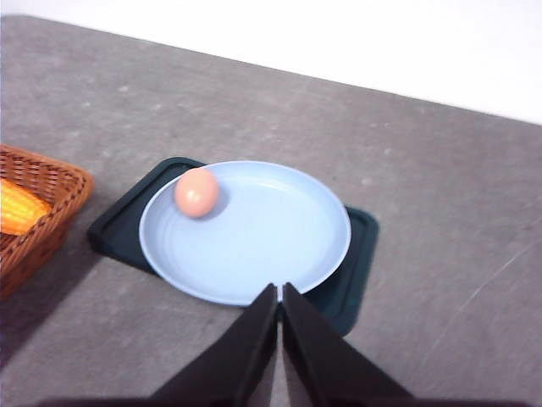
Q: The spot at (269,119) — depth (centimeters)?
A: Around 59.5 centimeters
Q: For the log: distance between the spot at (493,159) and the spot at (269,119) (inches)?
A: Around 13.1 inches
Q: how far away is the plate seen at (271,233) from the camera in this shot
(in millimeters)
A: Around 394 millimeters
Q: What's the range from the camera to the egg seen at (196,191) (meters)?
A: Around 0.382 meters
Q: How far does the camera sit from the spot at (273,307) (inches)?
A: Around 4.1 inches
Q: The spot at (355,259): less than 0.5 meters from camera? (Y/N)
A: Y
